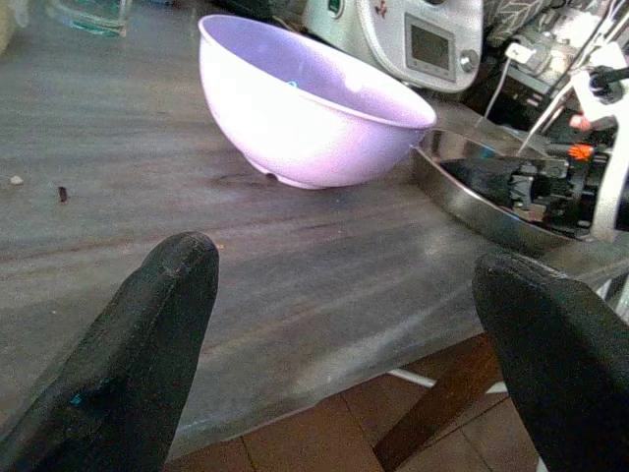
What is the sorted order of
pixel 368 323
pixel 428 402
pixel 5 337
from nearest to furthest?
pixel 5 337
pixel 368 323
pixel 428 402

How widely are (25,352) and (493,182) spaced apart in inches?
10.30

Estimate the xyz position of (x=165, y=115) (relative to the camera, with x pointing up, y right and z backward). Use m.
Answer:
(0.075, -0.095, -0.248)

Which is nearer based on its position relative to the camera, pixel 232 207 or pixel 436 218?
pixel 232 207

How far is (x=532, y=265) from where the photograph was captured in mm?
85

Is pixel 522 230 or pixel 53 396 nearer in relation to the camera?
pixel 53 396

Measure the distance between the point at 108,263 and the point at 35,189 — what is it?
0.162 feet

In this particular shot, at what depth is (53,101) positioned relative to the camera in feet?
0.701

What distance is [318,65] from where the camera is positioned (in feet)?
0.928

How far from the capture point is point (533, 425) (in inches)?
3.00

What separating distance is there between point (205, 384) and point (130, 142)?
146mm

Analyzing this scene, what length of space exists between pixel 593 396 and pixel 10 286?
15.0 centimetres

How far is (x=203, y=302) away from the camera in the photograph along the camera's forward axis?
8.9 centimetres

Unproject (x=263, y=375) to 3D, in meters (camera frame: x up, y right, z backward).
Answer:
(-0.046, -0.018, -0.129)

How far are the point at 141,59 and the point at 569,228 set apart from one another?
12.92 inches

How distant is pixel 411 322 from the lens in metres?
0.177

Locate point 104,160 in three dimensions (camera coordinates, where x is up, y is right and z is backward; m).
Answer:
(0.036, -0.101, -0.188)

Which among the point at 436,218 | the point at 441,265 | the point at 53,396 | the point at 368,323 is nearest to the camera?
the point at 53,396

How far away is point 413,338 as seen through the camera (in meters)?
0.169

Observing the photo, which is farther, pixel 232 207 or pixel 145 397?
pixel 232 207

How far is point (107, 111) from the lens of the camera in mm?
226

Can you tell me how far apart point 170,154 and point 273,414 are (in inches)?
5.83

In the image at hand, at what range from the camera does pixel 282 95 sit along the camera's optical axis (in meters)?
0.169
